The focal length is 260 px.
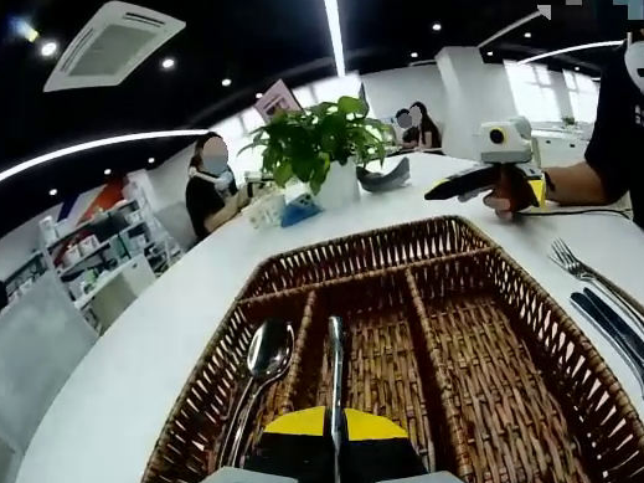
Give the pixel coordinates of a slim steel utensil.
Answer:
(336, 356)

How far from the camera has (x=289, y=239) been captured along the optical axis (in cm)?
58.5

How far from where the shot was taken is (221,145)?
1455 mm

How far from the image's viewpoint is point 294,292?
0.23m

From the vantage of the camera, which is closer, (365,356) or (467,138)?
(365,356)

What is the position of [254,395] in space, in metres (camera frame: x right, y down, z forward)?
(-0.055, 0.119, 0.176)

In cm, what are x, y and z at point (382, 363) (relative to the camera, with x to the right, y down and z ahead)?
(4.5, 8.8, 17.3)

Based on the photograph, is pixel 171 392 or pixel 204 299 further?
pixel 204 299

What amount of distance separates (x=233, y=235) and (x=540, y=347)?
0.88 meters

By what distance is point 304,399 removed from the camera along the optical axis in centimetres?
14.2

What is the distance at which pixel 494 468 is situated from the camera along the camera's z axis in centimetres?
7.2

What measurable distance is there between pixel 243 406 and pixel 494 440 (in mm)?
179

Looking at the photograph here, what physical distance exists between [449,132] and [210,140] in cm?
384.2

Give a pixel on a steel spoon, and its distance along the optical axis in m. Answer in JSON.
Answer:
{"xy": [263, 356], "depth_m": 0.198}

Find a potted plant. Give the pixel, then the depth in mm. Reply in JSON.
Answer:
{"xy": [317, 145], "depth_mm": 602}

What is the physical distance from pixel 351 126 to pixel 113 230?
11.506 ft

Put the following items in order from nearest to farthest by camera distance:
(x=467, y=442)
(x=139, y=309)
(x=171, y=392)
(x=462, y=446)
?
(x=462, y=446)
(x=467, y=442)
(x=171, y=392)
(x=139, y=309)

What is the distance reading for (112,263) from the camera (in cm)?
248.8

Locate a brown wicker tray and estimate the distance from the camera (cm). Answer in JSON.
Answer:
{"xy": [545, 332], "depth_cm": 11.7}

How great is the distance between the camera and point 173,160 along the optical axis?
430.4cm

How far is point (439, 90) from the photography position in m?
3.57

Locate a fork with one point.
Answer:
(619, 294)
